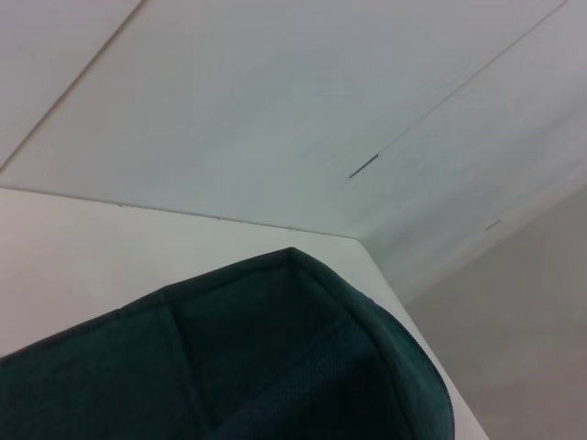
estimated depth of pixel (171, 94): 37.0 cm
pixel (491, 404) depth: 139.7 cm
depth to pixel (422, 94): 53.8 cm
